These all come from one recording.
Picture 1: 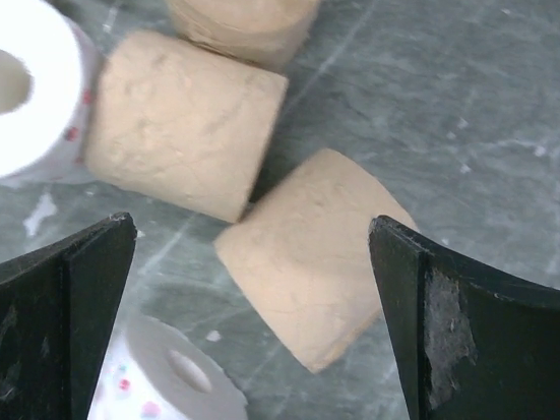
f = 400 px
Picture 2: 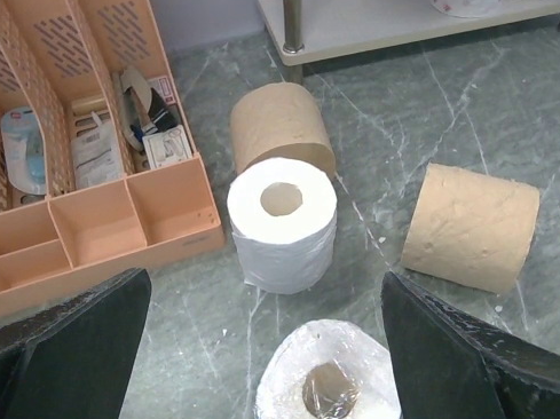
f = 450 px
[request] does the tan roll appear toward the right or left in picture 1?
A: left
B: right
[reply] A
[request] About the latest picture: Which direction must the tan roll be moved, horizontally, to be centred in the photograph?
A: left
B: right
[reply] A
